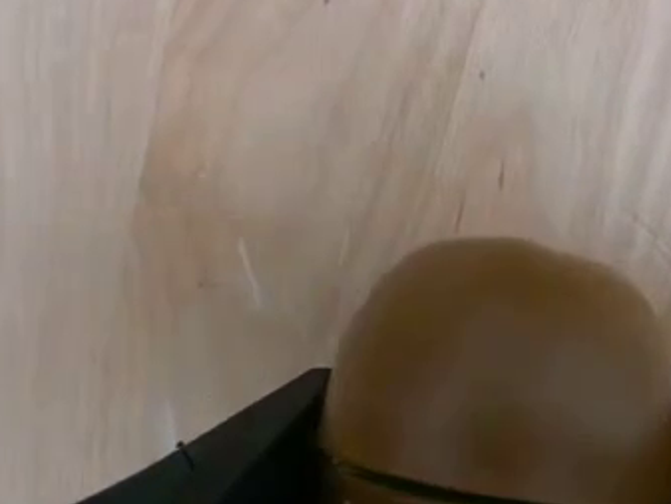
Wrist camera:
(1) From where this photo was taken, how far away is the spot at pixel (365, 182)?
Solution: Approximately 108mm
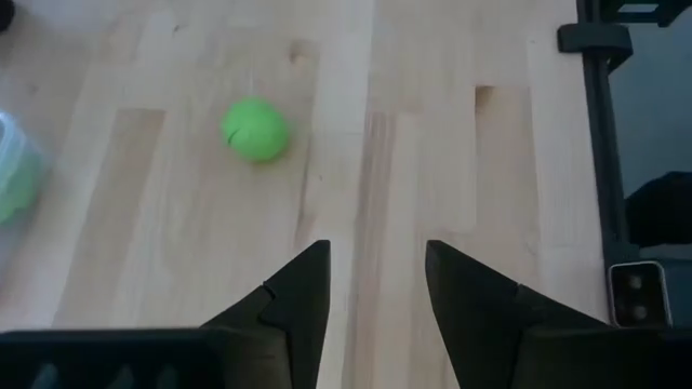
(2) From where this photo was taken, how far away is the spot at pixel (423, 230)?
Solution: Approximately 272mm
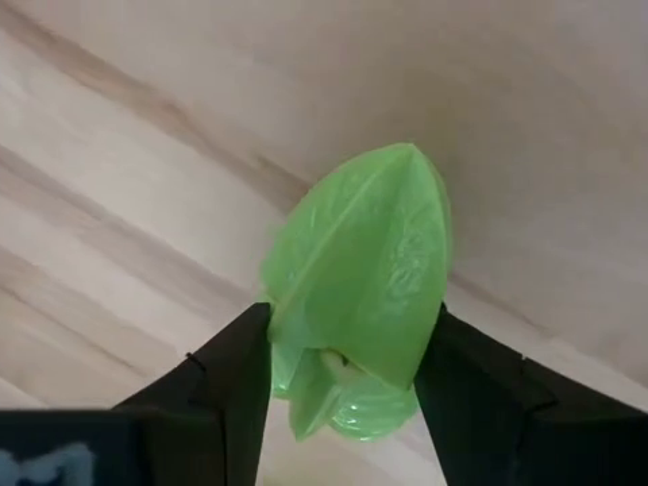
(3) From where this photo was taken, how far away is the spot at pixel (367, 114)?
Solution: Approximately 110mm
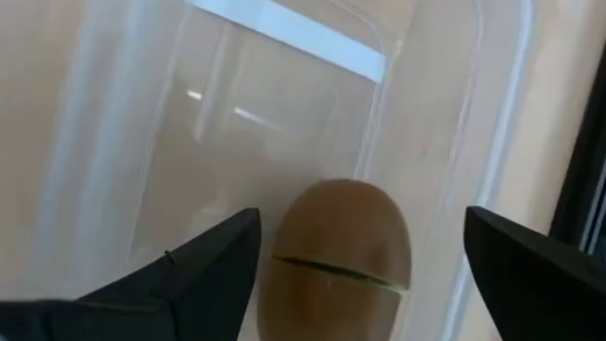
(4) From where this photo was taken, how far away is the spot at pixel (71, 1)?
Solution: Approximately 106mm
